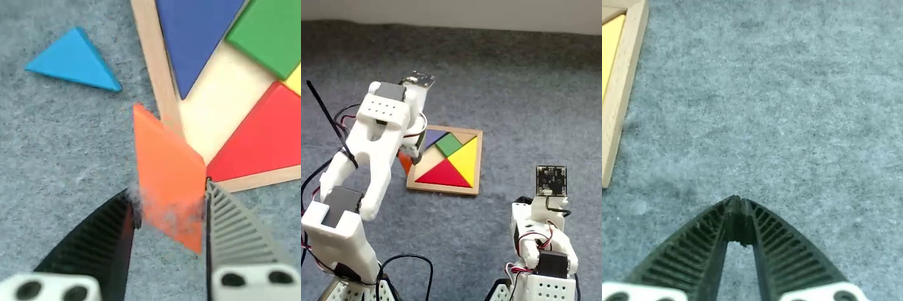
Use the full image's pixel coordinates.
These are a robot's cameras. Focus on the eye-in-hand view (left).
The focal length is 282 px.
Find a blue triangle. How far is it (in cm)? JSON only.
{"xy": [75, 63], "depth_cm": 13.5}
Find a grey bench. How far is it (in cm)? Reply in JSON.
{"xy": [26, 156], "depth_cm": 17.0}
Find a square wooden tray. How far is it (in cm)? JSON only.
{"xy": [154, 70], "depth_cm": 13.6}
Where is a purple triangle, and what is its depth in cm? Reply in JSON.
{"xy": [195, 31], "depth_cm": 12.8}
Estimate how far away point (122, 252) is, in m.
0.098
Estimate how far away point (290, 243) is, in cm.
19.8
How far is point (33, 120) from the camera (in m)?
0.159
